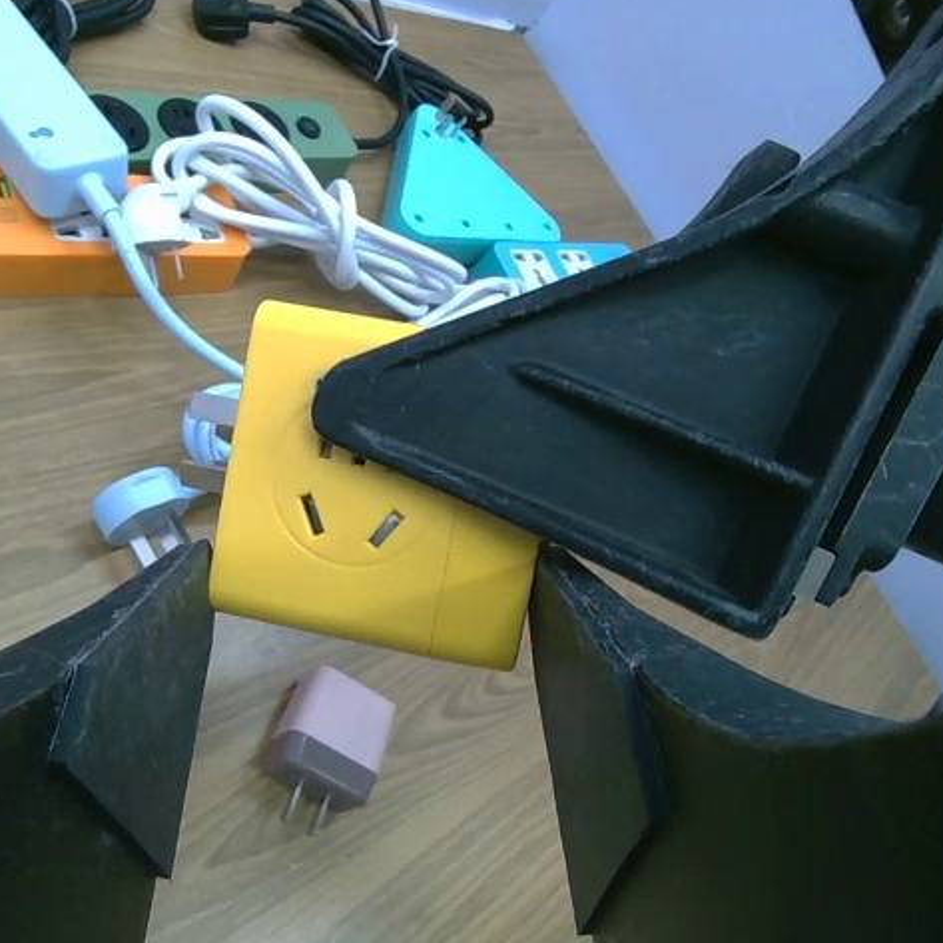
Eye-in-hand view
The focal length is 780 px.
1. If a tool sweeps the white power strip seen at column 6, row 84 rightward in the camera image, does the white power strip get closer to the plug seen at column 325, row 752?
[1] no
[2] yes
[2]
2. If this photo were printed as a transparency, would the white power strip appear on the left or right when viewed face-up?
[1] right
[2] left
[2]
